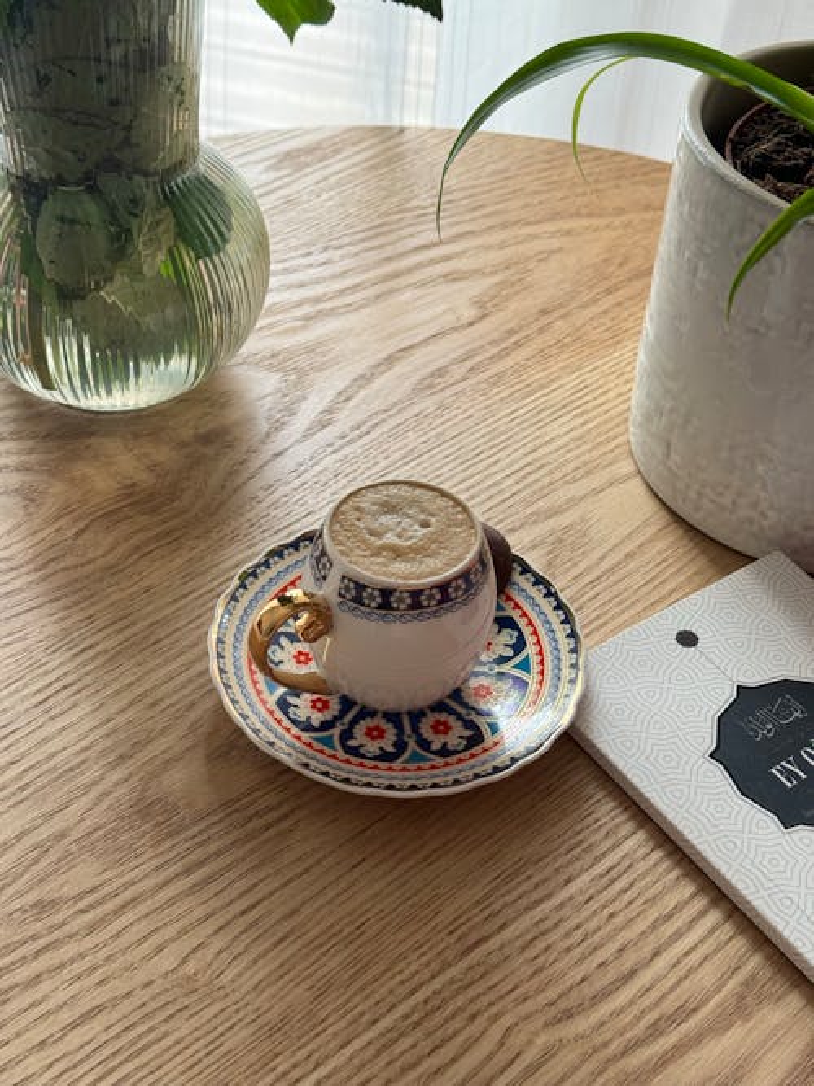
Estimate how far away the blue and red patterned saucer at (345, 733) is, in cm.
62.6
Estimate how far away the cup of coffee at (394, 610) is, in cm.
59.1
